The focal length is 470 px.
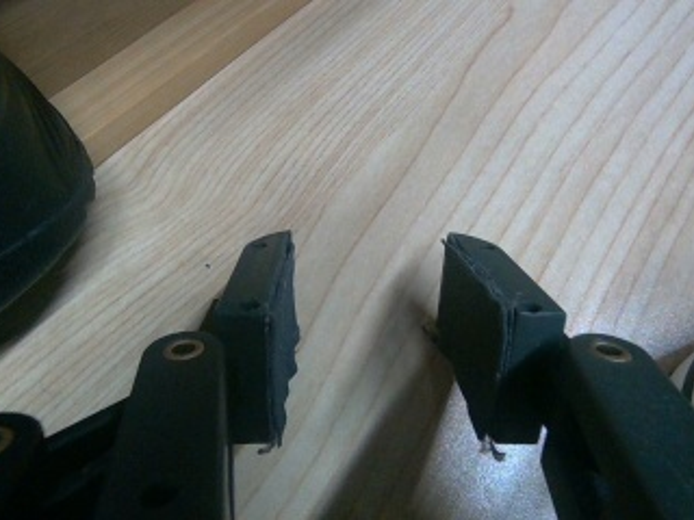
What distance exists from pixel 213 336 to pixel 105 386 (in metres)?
0.046

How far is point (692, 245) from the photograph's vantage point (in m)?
0.126

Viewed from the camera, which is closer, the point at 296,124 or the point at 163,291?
the point at 163,291

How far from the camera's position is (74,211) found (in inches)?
3.70

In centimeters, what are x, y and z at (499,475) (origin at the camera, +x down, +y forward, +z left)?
(4.3, 9.5, -3.1)

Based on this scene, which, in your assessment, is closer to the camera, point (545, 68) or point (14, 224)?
point (14, 224)

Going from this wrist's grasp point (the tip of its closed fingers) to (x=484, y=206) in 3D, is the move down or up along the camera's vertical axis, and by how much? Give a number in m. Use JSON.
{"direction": "up", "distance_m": 0.022}

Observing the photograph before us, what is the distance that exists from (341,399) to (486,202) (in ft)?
0.218

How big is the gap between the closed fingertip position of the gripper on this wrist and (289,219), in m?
0.028

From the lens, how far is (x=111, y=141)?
0.421 feet

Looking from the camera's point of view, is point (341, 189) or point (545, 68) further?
point (545, 68)

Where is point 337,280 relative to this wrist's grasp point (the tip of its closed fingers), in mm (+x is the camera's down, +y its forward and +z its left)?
(-3, 1, 7)

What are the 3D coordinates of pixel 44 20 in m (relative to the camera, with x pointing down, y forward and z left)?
(-0.081, 0.154, 0.103)

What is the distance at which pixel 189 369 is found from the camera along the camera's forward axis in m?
0.064

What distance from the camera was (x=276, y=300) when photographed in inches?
3.01

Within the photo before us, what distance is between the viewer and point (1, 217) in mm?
79

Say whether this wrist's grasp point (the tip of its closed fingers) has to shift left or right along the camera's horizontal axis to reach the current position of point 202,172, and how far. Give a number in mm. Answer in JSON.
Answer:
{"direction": "left", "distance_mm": 44}

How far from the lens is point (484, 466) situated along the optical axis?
96mm

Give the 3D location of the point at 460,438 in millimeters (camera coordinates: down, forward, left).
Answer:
(37, 99, -23)

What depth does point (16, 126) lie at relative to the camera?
0.083 metres

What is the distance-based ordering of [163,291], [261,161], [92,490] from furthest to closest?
[261,161]
[163,291]
[92,490]

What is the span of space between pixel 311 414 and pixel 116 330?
49 millimetres

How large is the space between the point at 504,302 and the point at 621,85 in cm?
12.4

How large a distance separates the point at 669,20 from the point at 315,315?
0.172 metres

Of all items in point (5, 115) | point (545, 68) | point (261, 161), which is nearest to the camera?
point (5, 115)

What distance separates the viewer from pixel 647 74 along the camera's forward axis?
0.159m

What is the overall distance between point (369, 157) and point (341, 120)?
17 mm
